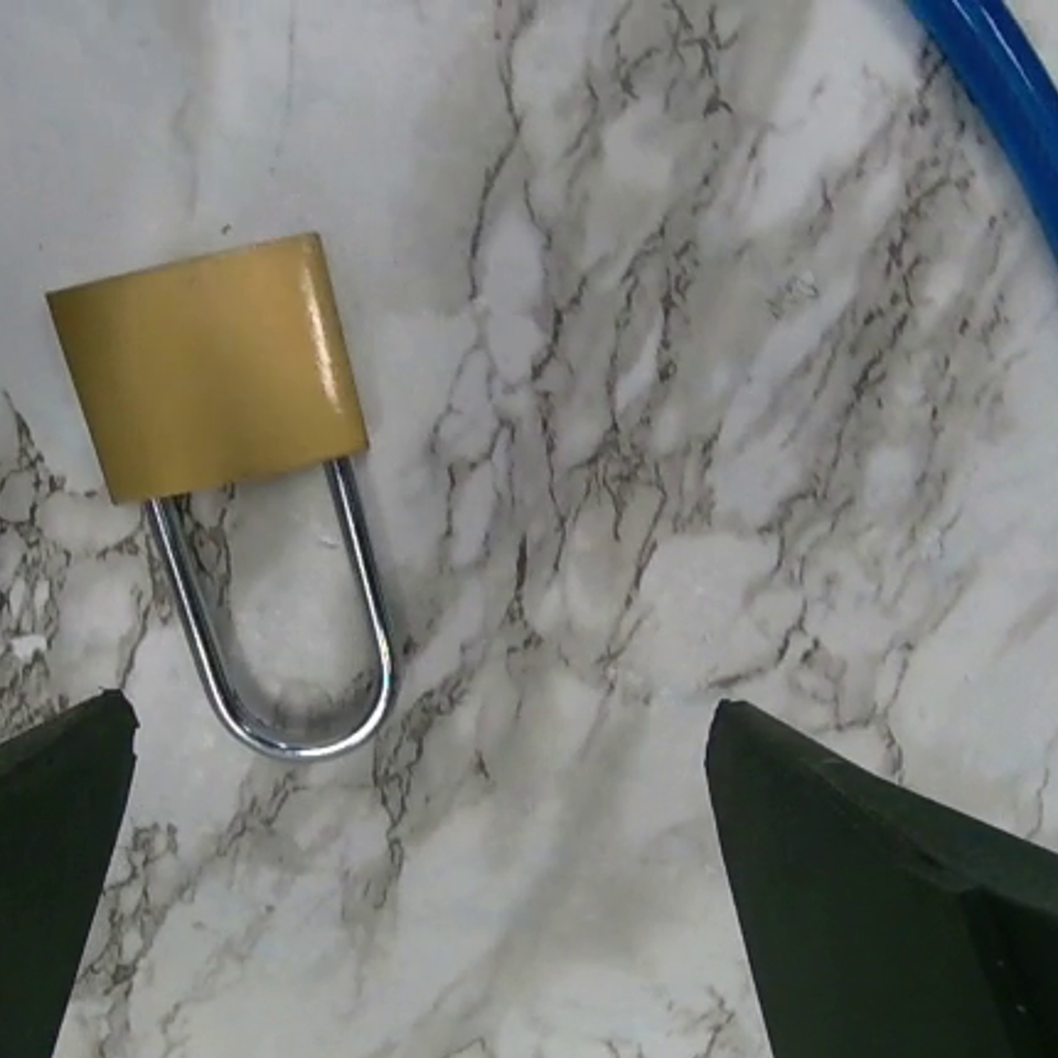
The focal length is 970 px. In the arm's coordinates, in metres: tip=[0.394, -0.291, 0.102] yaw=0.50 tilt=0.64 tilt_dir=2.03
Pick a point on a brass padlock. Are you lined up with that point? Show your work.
Brass padlock: at (210, 365)
Where the gripper would land if lowered straight down: (422, 600)
Error right in the picture ≈ -0.042 m
Error up in the picture ≈ 0.054 m
Picture right, in the arm's axes = (cos(yaw), sin(yaw)) = (cos(0.50), sin(0.50)) = (0.878, 0.479)
Picture up, in the arm's axes = (-sin(yaw), cos(yaw)) = (-0.479, 0.878)
Move = error right * picture right + error up * picture up = -0.042 * (0.878, 0.479) + 0.054 * (-0.479, 0.878) = (-0.063, 0.027) m
New position = tip + move = (0.394, -0.291) + (-0.063, 0.027) = (0.331, -0.264) m
Distance to move = sqrt((-0.063)^2 + 0.027^2) = 0.069 m
Lined up (within 0.02 m)? 0.069 >= 0.02, so no
